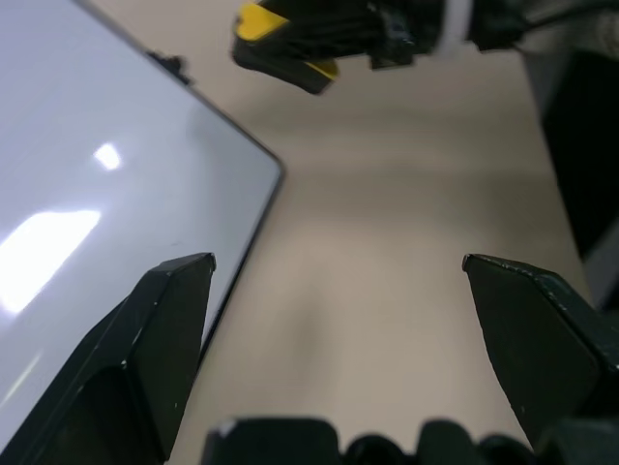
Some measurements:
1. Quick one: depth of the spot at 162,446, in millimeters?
Close to 68mm.
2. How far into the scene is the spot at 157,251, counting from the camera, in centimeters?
Approximately 20.8cm.
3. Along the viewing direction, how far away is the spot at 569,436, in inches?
It's about 2.0in away.
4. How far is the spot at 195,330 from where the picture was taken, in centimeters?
I'd say 8.9cm.
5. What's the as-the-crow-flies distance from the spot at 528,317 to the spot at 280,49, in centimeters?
It comes to 18.5cm.
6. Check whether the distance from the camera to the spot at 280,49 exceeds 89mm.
yes
